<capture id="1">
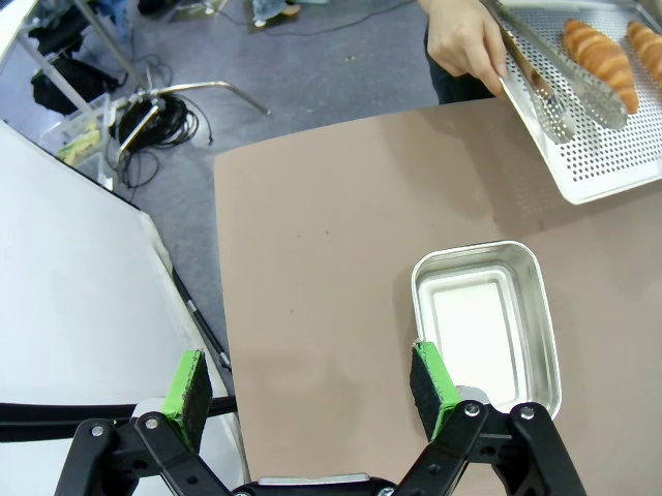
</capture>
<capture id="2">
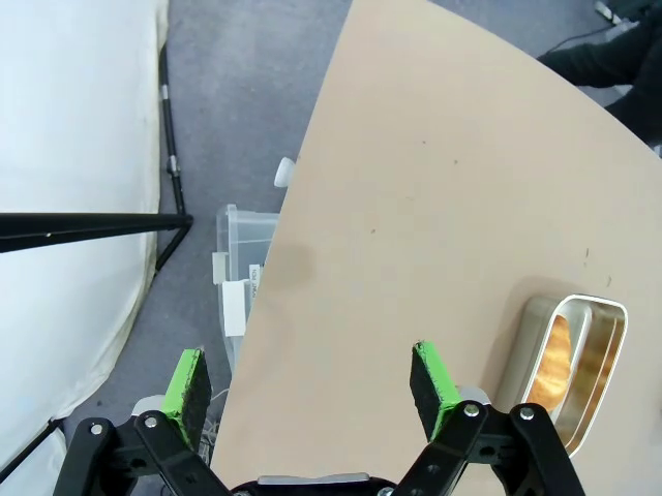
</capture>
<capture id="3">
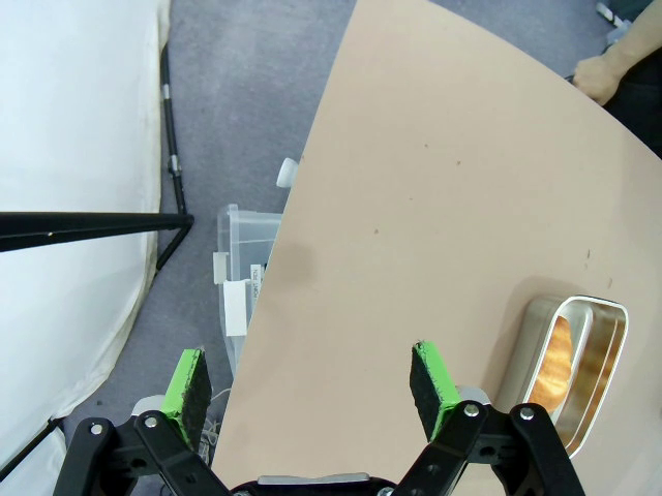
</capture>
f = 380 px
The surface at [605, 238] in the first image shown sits 37.1 cm from the camera.
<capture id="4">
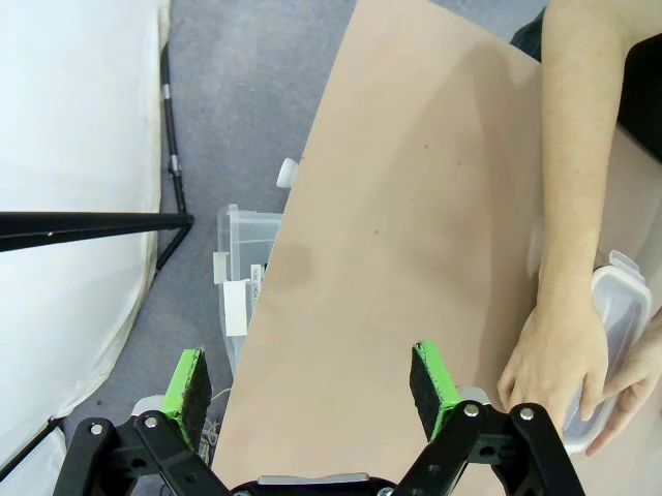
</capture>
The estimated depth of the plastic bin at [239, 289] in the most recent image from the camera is 88.2 cm.
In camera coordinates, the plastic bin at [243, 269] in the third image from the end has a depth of 73.0 cm.
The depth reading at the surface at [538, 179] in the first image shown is 40.4 cm.
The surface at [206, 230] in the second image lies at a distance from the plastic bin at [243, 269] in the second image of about 46.6 cm.
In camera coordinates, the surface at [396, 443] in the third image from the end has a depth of 33.0 cm.
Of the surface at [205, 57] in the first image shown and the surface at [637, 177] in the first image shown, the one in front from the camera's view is the surface at [637, 177] in the first image shown.
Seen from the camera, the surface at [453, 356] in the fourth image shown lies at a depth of 32.7 cm.
